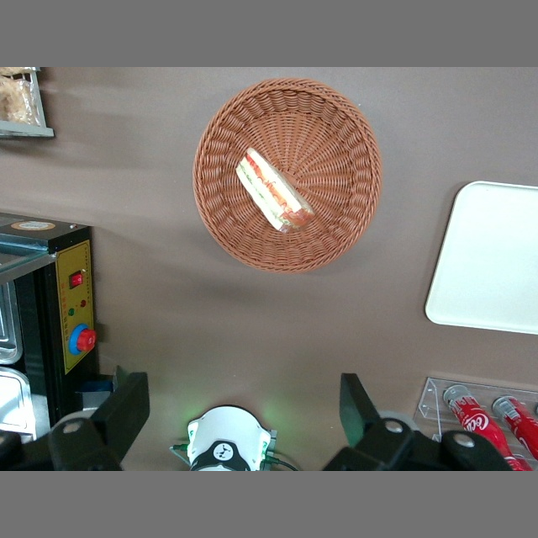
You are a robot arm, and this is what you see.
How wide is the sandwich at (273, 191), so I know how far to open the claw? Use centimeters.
5.6
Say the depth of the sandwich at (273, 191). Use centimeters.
46.9
